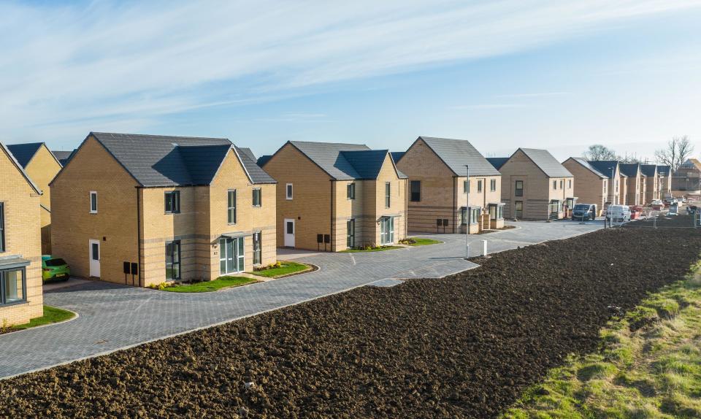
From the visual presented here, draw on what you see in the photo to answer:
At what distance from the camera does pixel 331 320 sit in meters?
21.2

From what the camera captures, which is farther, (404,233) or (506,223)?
(506,223)

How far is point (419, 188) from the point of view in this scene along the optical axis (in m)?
53.4

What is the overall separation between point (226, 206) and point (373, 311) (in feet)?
36.5

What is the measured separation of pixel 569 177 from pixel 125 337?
63.3 meters

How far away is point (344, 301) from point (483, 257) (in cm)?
1546

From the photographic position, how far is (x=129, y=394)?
1417cm

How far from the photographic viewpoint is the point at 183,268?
94.8 feet

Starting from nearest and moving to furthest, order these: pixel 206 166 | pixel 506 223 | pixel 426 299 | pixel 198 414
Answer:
pixel 198 414, pixel 426 299, pixel 206 166, pixel 506 223

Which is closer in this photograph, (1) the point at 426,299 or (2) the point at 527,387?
(2) the point at 527,387

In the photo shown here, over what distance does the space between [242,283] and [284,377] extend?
1316cm

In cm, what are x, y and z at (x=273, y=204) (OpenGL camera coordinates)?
(-444, 27, -3384)

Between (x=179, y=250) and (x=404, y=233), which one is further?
(x=404, y=233)

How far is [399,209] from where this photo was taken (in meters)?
44.3

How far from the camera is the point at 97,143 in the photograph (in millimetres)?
28250

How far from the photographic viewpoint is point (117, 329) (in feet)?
64.7

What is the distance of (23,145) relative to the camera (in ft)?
135

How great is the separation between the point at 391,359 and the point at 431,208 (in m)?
35.9

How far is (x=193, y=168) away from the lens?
98.4 ft

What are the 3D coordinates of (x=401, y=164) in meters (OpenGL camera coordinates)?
(4.77, 4.16, -54.41)

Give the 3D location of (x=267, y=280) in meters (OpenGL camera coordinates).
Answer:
(-4.13, -3.54, -29.20)

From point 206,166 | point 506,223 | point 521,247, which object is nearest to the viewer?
point 206,166

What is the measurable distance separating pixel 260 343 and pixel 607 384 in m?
10.1
